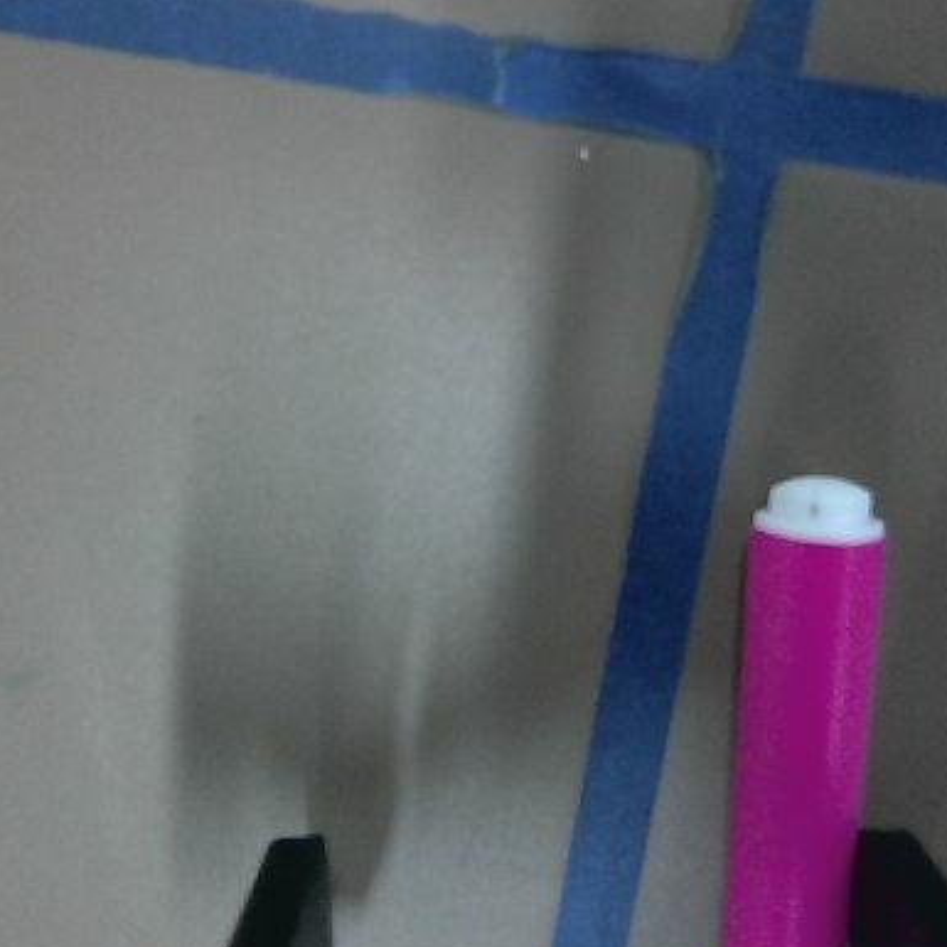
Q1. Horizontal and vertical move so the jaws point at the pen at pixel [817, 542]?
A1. 26 mm right; 52 mm up

